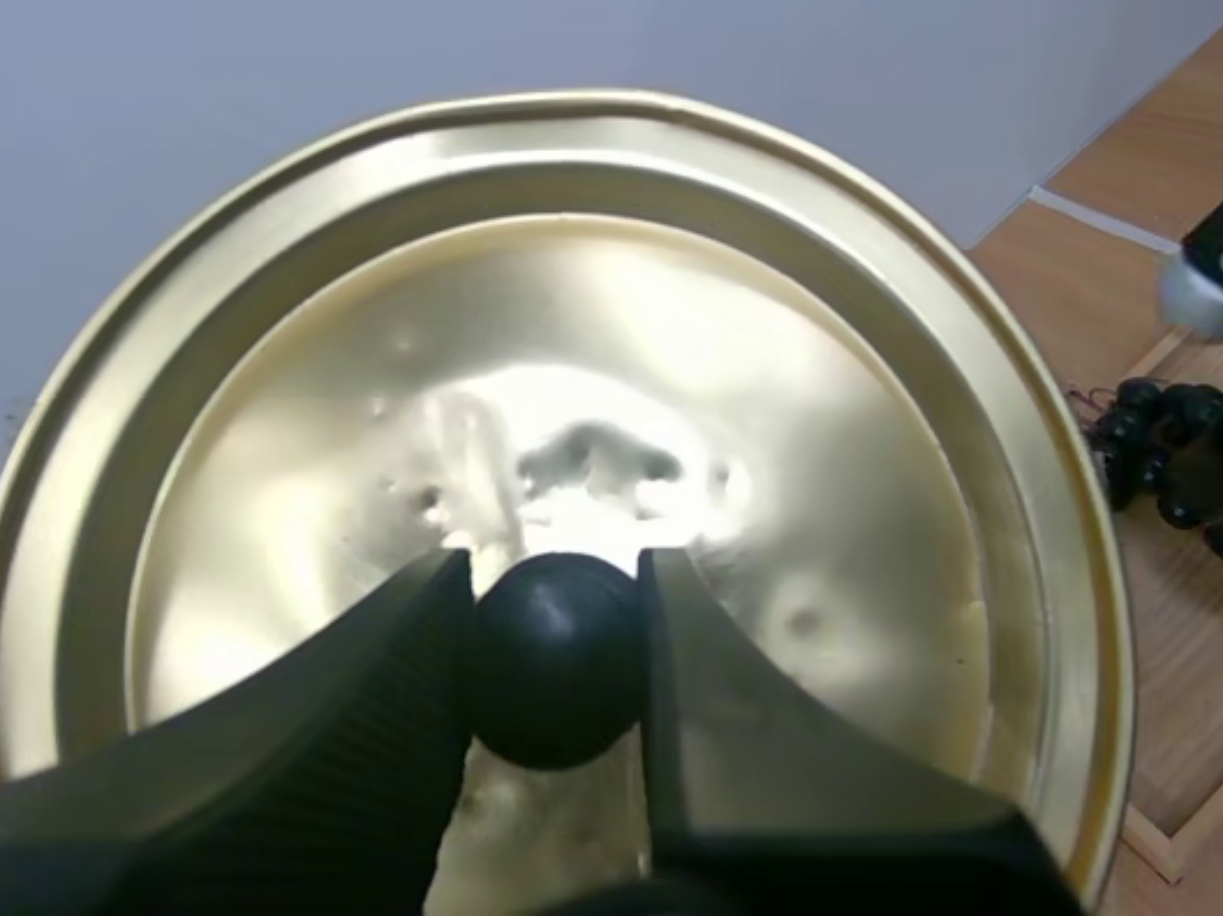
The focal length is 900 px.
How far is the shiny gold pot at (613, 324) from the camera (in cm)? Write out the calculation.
Real size ≈ 16.5 cm
Opposite edges: (35, 413), (1105, 521)
Size in pixels = sqrt((1105 - 35)^2 + (521 - 413)^2) = 1075 px
Distance = focal length * real size / size in pixels = 900 * 16.5 / 1075 = 13.8 cm
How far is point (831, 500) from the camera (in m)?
0.148
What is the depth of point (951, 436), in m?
0.147
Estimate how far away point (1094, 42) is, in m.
0.579
